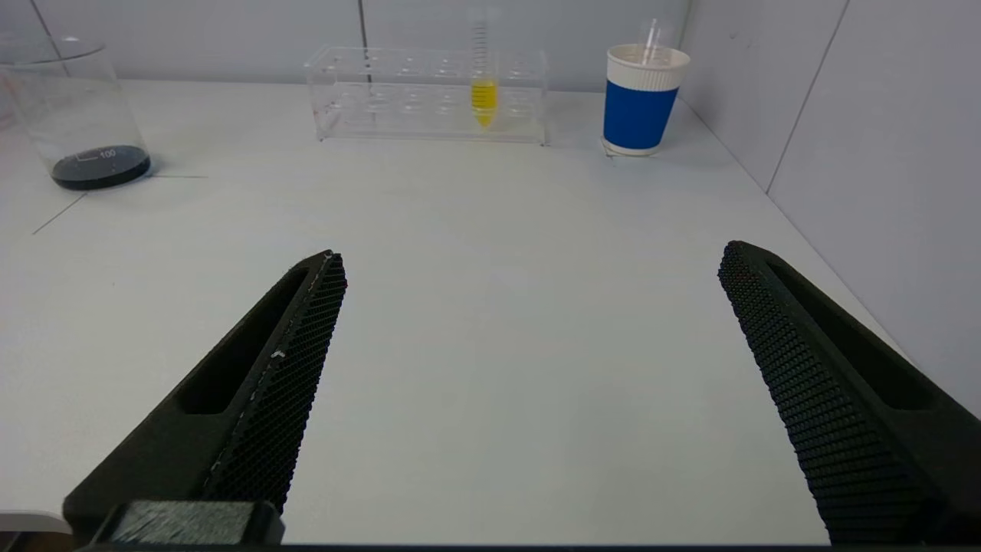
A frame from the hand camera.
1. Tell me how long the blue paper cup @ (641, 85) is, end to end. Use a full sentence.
Taking its longest dimension, the blue paper cup @ (641, 85) measures about 8.9 cm.
